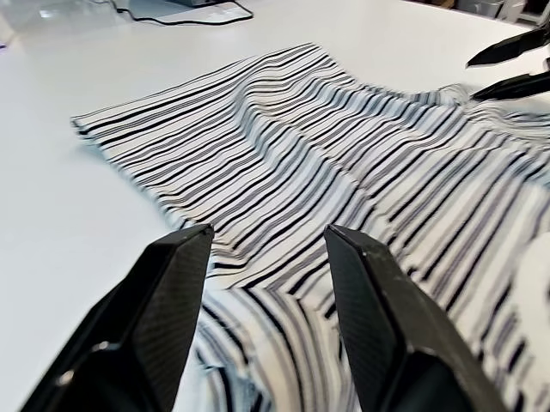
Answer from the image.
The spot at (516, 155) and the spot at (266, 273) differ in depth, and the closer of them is the spot at (266, 273).
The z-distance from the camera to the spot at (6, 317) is 16.0 cm.
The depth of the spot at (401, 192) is 22.2 cm.
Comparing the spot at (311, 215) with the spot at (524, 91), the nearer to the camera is the spot at (311, 215).
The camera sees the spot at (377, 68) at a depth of 38.9 cm.
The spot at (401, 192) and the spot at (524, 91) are 22.4 cm apart.
